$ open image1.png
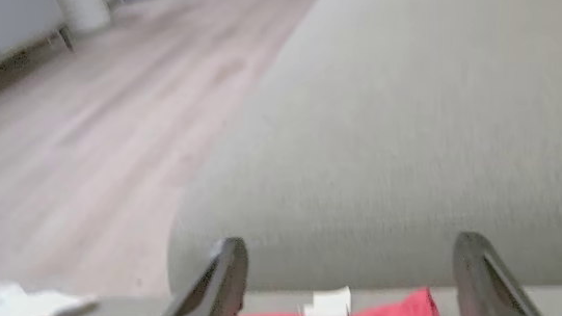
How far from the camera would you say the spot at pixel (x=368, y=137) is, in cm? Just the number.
49.4
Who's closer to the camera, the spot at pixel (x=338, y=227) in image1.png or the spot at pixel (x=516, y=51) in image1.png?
spot at pixel (x=338, y=227) in image1.png
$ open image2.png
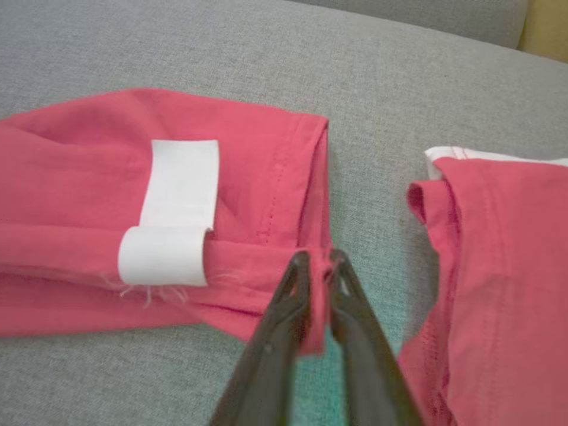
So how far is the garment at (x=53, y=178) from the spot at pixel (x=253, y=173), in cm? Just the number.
8.0
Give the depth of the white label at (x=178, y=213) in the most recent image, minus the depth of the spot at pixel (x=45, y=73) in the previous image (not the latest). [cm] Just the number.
-256.5
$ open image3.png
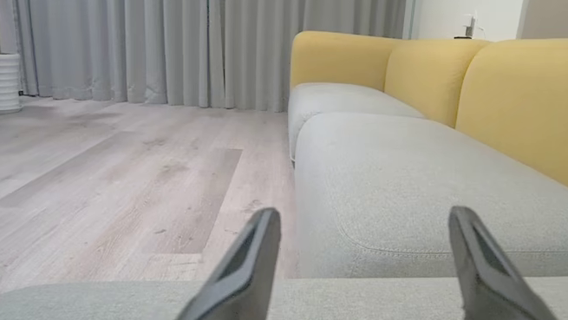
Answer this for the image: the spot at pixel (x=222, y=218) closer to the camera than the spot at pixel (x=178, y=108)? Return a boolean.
True
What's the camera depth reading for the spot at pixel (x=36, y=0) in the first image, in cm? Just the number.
273.7
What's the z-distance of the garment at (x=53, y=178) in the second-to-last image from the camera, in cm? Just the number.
12.7
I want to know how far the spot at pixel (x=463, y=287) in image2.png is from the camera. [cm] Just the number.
9.1
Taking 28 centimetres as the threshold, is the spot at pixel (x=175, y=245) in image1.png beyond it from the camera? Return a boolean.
True
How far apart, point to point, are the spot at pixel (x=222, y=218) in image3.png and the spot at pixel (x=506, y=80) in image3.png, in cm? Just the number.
101.6
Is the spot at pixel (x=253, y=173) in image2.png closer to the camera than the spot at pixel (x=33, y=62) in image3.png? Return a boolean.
True
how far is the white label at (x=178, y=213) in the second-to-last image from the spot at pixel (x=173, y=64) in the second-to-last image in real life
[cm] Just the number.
11.9
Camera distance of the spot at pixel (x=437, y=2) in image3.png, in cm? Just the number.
270.7
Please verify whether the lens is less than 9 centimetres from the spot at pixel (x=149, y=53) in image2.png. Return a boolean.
False
